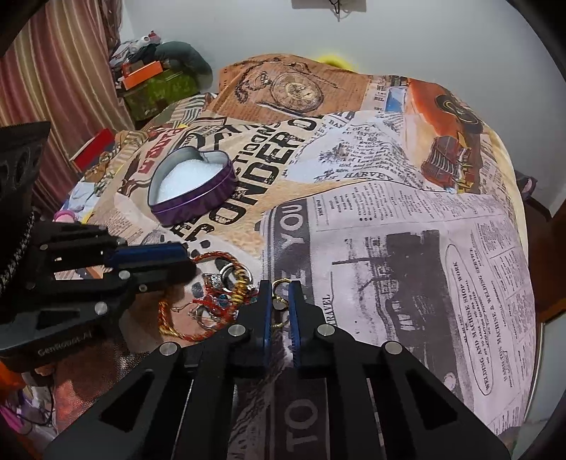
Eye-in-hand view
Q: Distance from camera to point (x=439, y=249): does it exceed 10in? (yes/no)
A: No.
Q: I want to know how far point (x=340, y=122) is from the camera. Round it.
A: 11in.
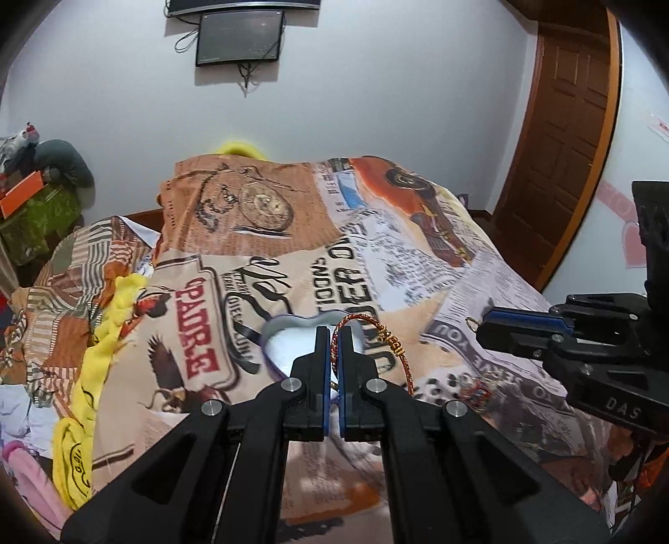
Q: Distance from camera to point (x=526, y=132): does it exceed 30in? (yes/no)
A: Yes.
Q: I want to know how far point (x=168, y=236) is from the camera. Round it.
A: 17in.
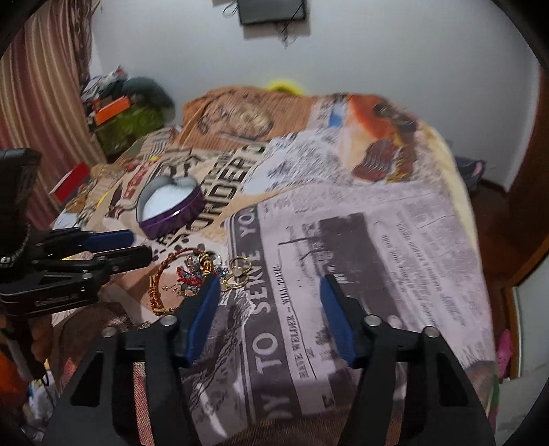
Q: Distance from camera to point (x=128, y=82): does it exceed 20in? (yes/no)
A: Yes.
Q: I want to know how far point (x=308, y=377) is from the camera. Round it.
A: 4in.
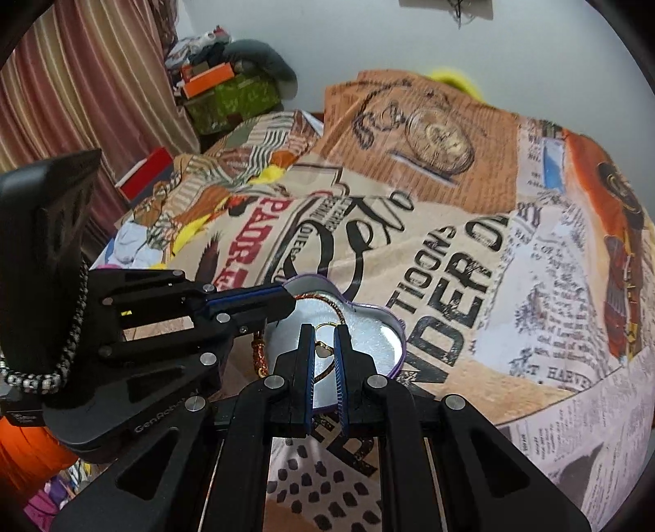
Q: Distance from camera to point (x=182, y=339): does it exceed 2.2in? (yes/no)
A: Yes.
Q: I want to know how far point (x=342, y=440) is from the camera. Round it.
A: 6in.
